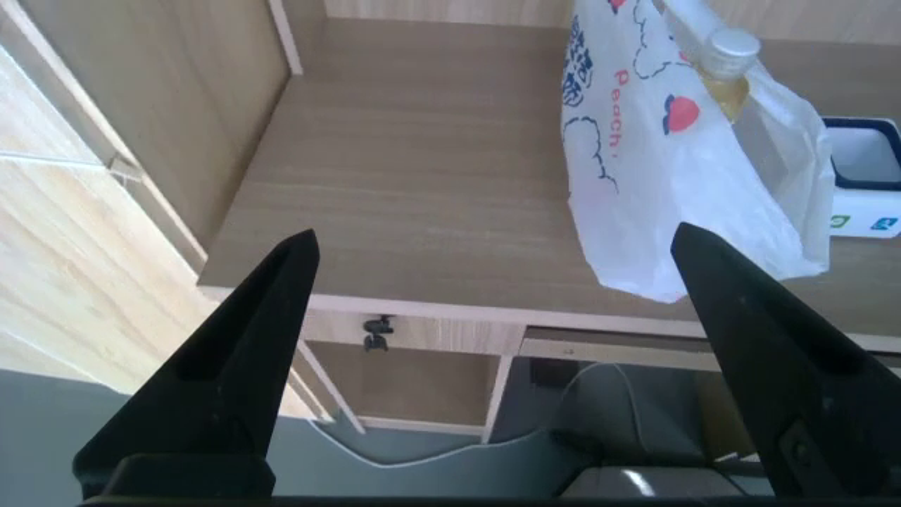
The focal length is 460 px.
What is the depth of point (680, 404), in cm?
108.0
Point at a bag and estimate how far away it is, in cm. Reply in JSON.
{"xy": [662, 164], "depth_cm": 34.7}
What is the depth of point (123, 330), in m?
0.669
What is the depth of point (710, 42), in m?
0.361
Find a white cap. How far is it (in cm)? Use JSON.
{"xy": [729, 51], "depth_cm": 35.2}
